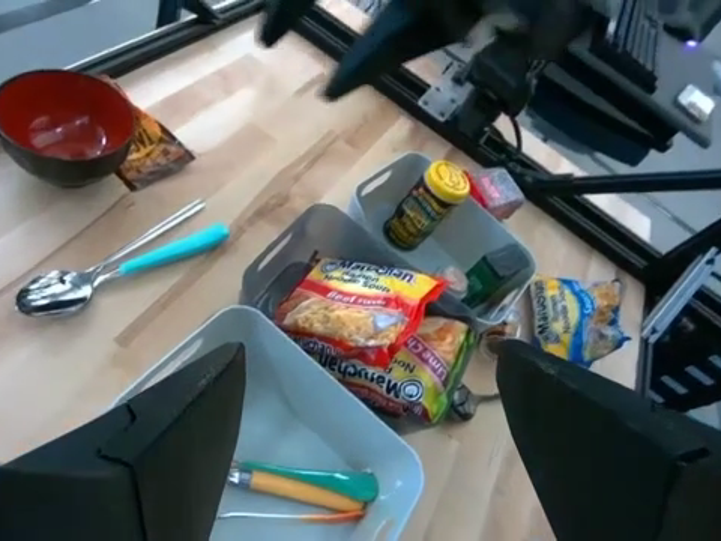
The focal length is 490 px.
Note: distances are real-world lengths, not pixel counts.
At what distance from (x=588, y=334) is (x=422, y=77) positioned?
487mm

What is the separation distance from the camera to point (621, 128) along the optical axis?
69.42 inches

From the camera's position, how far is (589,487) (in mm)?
78

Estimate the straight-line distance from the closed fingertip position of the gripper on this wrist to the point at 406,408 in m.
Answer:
0.298

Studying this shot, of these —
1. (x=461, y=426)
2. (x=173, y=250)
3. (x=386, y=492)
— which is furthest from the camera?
(x=461, y=426)

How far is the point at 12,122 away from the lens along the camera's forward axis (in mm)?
406

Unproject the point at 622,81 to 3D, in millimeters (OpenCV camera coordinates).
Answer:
(546, -394, 1050)

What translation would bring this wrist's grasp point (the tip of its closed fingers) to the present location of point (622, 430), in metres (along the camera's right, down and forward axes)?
(0.034, 0.002, -0.040)

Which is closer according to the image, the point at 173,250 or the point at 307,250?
the point at 173,250

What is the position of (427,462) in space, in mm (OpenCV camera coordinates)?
(60, 175, 446)

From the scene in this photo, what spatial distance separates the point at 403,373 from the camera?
40.0cm

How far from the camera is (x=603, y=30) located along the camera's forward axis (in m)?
1.063

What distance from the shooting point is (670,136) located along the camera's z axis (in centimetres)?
108.7

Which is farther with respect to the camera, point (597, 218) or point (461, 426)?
point (597, 218)

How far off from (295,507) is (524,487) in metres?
0.236

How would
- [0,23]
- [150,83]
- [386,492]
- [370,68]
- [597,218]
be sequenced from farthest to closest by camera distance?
[0,23] > [597,218] > [150,83] > [386,492] > [370,68]

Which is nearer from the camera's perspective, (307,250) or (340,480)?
(340,480)

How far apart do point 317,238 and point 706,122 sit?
1.034 m

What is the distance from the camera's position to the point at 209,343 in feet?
1.203

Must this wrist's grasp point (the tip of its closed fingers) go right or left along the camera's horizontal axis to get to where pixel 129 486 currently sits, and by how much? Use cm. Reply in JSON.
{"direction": "left", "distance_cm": 3.0}

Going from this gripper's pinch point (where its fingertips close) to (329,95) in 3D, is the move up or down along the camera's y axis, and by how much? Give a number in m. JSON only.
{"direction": "up", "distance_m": 0.109}

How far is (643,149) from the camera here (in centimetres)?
181.0

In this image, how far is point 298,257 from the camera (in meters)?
0.505

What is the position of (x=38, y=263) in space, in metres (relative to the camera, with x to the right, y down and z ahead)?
(-0.273, -0.006, 0.393)

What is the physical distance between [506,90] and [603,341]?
0.347 meters

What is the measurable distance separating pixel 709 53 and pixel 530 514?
149.1 centimetres

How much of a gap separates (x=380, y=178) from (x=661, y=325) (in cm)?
45.4
